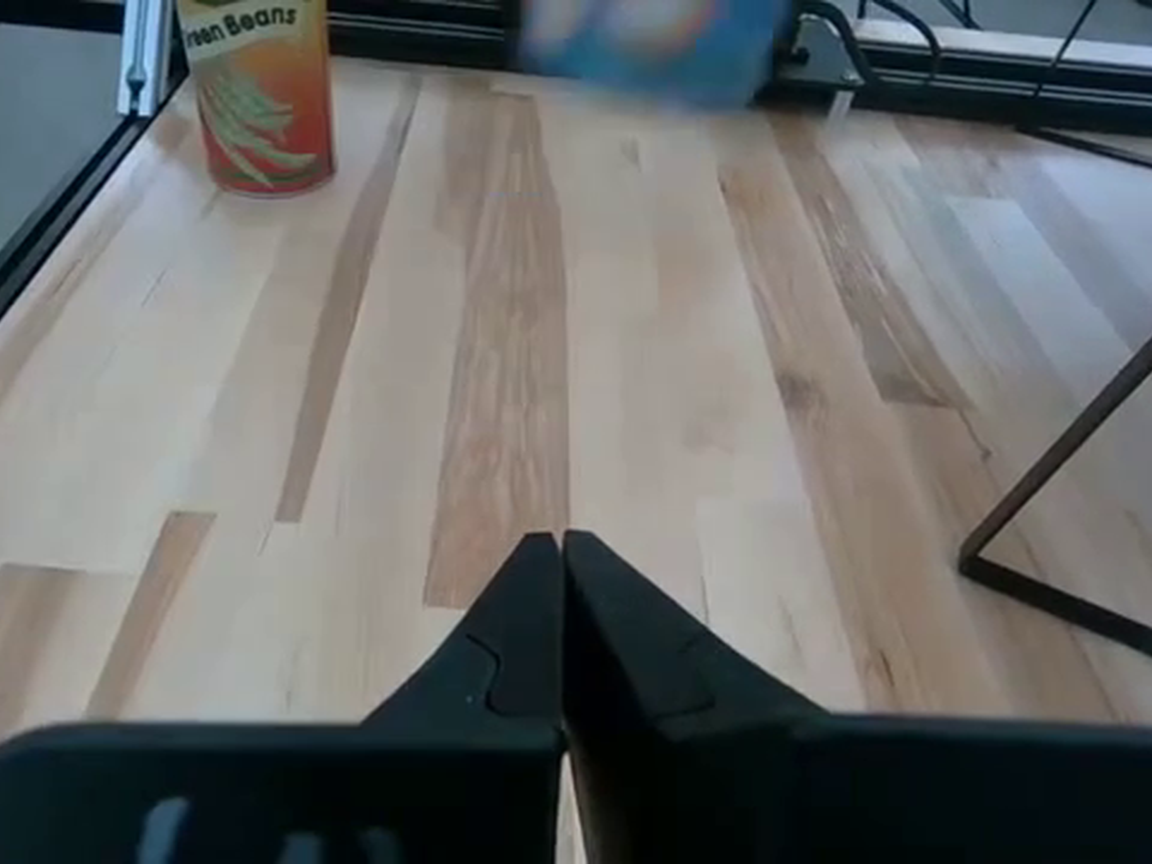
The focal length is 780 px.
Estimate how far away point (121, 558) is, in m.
0.248
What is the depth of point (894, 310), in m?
0.368
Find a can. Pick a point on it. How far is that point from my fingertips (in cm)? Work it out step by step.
Where the fingertips would meet: pixel (549, 570), depth ≈ 10.9 cm
Can: pixel (255, 39), depth ≈ 34.1 cm
Ahead = object depth - fingertip depth = 34.1 - 10.9 = 23.2 cm
Right of the fingertips ≈ -10.6 cm
Down from the fingertips ≈ -19.3 cm
Straight-line distance = √(ahead² + right² + down²) = √(23.2² + (-10.6)² + (-19.3)²) = 32.0 cm
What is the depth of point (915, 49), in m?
0.547
